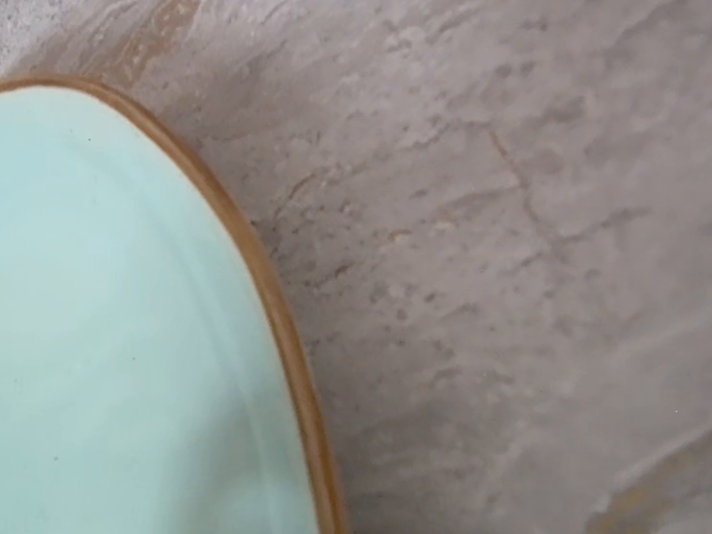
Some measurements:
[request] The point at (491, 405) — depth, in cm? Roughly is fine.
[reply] Around 9 centimetres.
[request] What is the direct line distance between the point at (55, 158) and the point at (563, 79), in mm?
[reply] Estimated: 97 millimetres.
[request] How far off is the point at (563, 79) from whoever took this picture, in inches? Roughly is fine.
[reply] It's roughly 4 inches from the lens.
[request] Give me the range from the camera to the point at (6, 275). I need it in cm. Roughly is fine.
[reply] 14 centimetres.
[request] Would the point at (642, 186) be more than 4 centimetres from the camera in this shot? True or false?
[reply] true
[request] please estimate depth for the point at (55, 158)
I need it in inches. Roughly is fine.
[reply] Depth: 5 inches.
